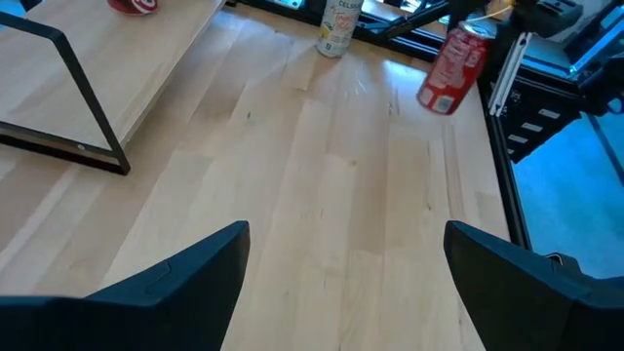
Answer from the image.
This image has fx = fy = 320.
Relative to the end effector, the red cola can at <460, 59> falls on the right.
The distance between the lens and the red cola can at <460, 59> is 17.4 in.
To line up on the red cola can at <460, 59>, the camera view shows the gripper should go up.
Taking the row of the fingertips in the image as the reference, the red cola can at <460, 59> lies above it.
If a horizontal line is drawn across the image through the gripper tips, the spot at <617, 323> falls below it.
